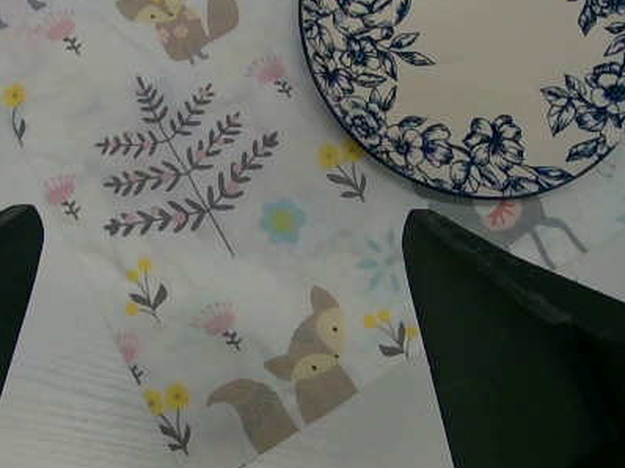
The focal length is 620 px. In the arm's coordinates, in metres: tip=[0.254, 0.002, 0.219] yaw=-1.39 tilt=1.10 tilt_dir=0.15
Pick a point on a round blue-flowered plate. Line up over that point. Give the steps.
Round blue-flowered plate: pixel (476, 24)
Where the gripper would land: (208, 255)
Error right in the picture ~ 0.162 m
Error up in the picture ~ 0.142 m
Picture right, in the arm's axes = (cos(yaw), sin(yaw)) = (cos(-1.39), sin(-1.39)) = (0.180, -0.984)
Picture up, in the arm's axes = (-sin(yaw), cos(yaw)) = (0.984, 0.180)
Move = error right * picture right + error up * picture up = 0.162 * (0.180, -0.984) + 0.142 * (0.984, 0.180) = (0.169, -0.134) m
Target = tip + move = (0.254, 0.002) + (0.169, -0.134) = (0.423, -0.132) m
Length of the move = sqrt(0.169**2 + (-0.134)**2) = 0.216 m
Lined up to begin with (within 0.02 m)? 0.216 >= 0.02, so no
